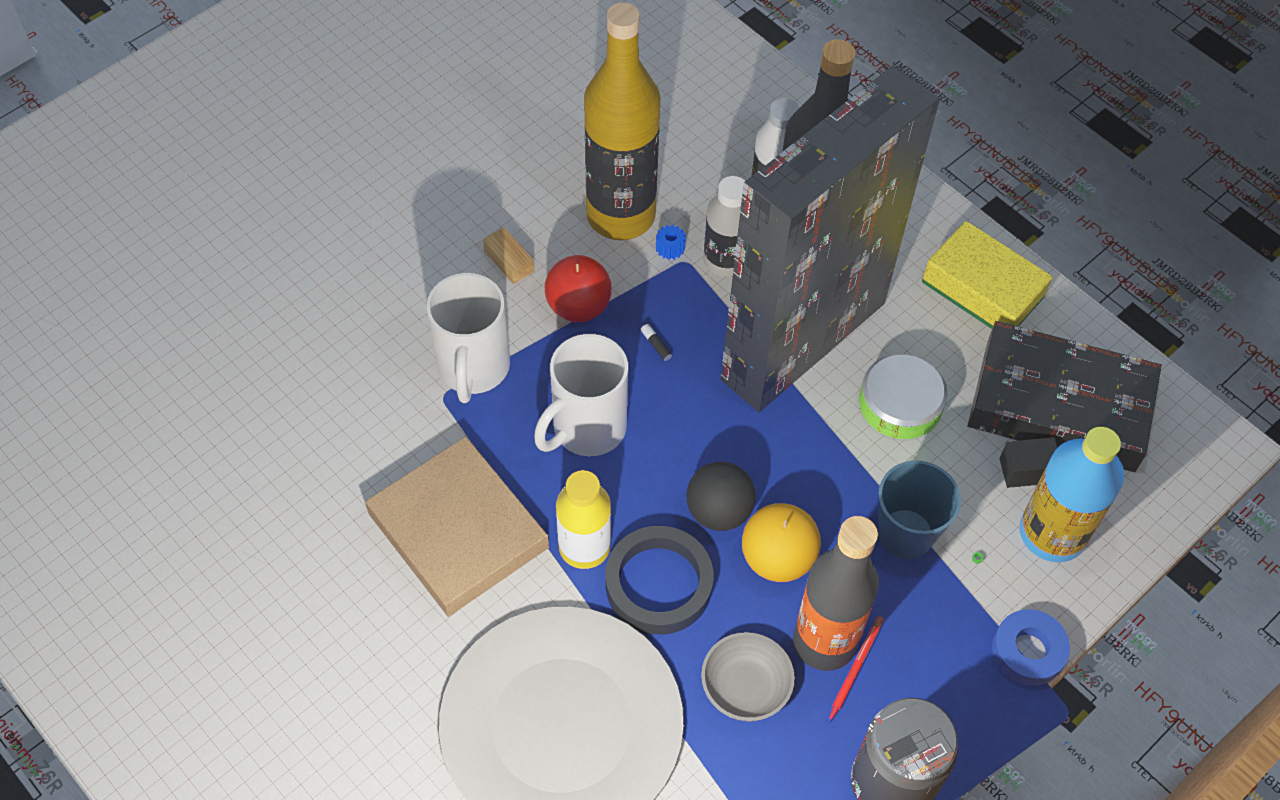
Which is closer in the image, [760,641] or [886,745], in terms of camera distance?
[886,745]

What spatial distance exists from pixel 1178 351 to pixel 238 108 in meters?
1.413

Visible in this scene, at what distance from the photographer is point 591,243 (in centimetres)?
170.4

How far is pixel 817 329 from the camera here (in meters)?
1.560

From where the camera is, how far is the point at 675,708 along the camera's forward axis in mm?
1423

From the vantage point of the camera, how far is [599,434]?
1.535 meters

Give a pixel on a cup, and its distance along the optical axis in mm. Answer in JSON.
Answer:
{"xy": [915, 507], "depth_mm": 1534}

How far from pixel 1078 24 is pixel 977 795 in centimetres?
137.4

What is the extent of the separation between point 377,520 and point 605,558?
22.1cm

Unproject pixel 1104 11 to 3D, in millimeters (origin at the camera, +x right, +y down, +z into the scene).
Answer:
(800, -669, 2720)

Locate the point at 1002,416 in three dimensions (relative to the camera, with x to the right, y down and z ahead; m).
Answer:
(0.358, 0.016, 1.560)

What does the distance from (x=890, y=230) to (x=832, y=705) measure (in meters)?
0.455

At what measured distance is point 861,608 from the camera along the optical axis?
1342 mm

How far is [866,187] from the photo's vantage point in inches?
55.16

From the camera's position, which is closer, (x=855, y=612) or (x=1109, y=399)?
(x=855, y=612)

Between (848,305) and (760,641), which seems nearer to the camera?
(760,641)

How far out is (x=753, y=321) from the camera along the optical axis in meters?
1.483

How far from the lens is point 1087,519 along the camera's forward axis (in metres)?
1.441
